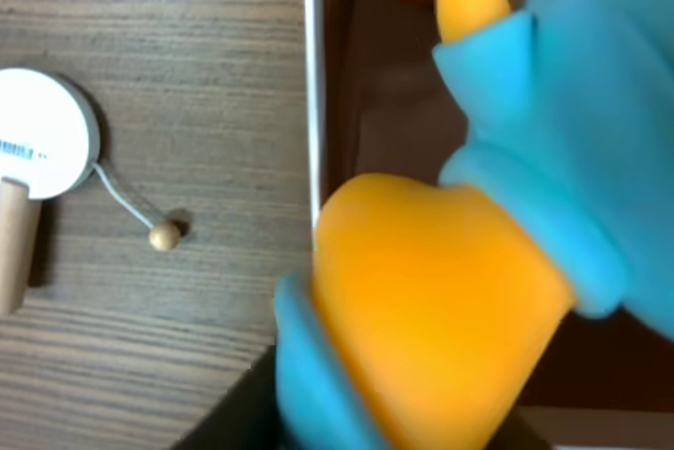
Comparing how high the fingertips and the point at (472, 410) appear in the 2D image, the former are higher.
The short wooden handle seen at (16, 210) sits 19 centimeters from the camera.
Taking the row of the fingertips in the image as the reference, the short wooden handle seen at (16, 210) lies above it.
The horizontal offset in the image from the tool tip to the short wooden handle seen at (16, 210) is 14 centimeters to the left.
